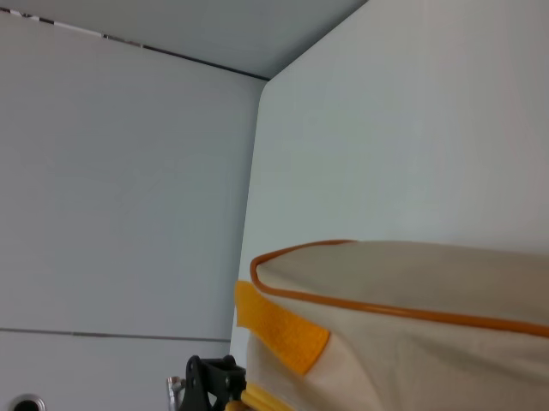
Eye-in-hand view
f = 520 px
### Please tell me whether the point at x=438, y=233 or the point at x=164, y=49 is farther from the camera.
the point at x=164, y=49

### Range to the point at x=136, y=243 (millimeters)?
about 756 mm

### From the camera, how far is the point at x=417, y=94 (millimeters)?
about 456 mm

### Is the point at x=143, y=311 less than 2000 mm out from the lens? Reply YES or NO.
YES

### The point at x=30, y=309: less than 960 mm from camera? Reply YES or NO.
YES

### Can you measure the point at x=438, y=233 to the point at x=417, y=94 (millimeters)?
about 132 mm

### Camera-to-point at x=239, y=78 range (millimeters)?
about 854 mm

